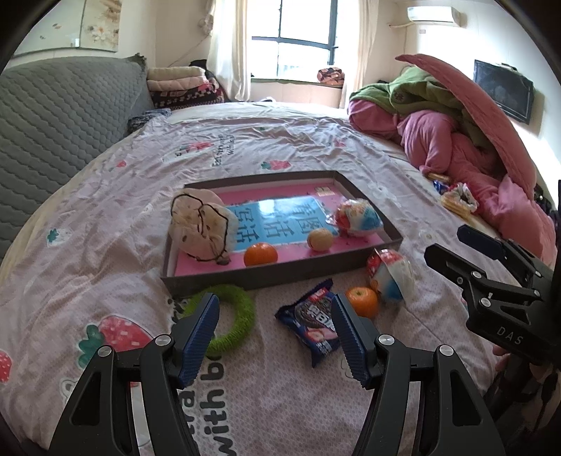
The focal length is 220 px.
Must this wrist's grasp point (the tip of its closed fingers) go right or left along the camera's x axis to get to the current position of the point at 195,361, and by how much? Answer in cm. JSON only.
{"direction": "left", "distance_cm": 3.3}

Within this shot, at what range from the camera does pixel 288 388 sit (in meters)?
0.156

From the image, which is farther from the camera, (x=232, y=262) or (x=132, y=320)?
(x=232, y=262)

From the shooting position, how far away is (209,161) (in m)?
0.505

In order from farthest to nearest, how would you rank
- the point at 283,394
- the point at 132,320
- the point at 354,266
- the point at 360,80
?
the point at 360,80, the point at 354,266, the point at 132,320, the point at 283,394

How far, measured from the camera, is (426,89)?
534 millimetres

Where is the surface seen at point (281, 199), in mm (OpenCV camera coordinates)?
(7, -73, 377)

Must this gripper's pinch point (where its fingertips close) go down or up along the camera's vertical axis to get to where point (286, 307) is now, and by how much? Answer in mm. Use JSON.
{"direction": "down", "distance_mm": 30}

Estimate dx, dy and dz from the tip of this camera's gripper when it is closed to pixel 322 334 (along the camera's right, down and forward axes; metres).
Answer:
(0.041, 0.049, 0.047)

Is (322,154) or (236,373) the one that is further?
(322,154)

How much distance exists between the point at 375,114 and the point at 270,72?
9.118 ft

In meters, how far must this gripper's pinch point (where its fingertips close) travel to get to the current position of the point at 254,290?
0.111

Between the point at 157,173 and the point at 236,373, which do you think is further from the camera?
the point at 157,173

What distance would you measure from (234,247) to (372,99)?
1.000m

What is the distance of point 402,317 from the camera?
0.668ft

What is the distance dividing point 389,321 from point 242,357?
157 mm

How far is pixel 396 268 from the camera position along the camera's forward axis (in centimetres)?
19.6

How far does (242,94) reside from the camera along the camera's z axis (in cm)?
211.9

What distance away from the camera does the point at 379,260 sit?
0.692 ft

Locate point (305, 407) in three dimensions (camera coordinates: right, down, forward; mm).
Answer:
(24, 140, 142)

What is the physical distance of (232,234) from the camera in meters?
0.267

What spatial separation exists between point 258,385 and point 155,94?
2.029 metres

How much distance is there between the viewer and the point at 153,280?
0.236 metres

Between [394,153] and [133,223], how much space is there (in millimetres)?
828

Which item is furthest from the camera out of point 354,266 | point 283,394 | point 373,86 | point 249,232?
point 373,86

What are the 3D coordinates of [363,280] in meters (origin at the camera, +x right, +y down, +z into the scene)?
(0.105, 0.049, 0.245)

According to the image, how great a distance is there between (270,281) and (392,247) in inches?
6.43
